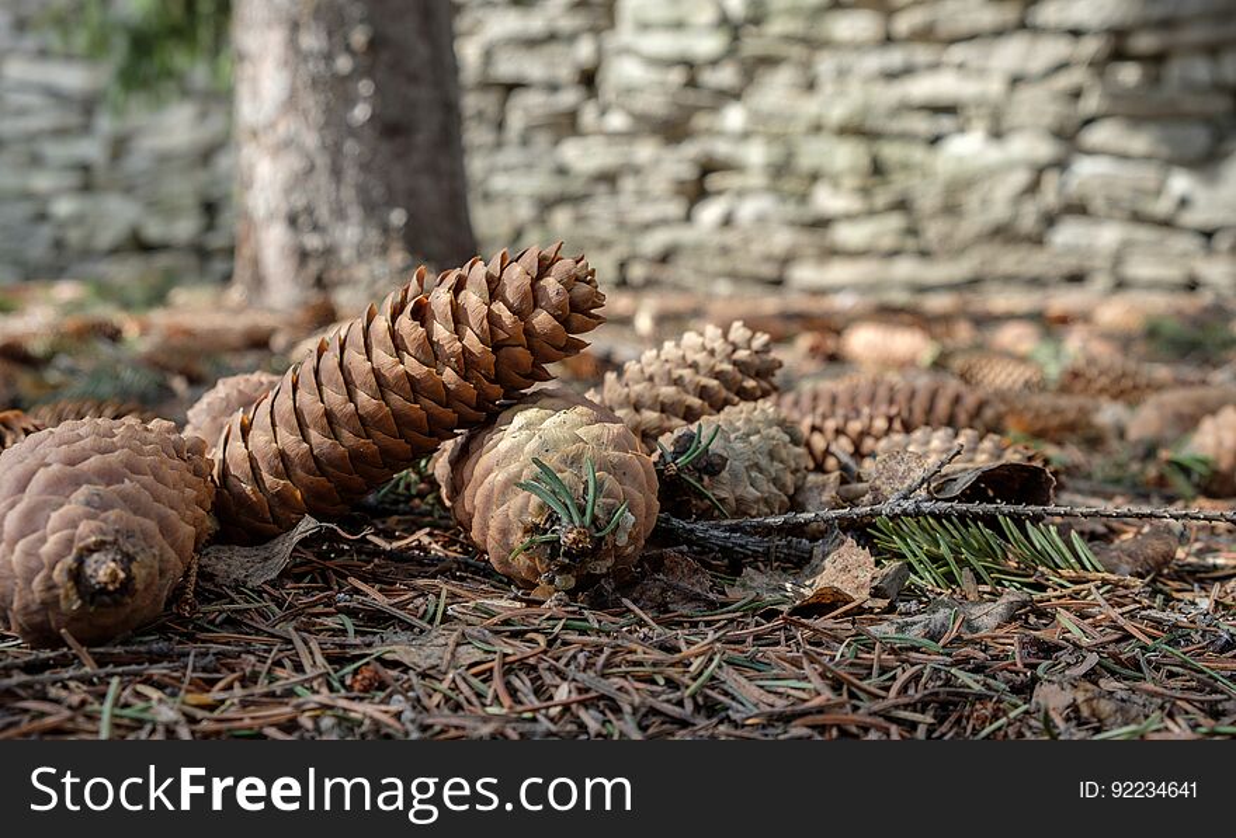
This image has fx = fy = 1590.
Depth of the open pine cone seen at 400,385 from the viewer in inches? 15.2 inches
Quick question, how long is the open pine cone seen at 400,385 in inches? 4.2 inches
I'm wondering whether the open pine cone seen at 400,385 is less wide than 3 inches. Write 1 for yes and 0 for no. 1
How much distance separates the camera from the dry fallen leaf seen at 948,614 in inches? 15.0 inches
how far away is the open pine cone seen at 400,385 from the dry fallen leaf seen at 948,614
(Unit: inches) 5.6 inches
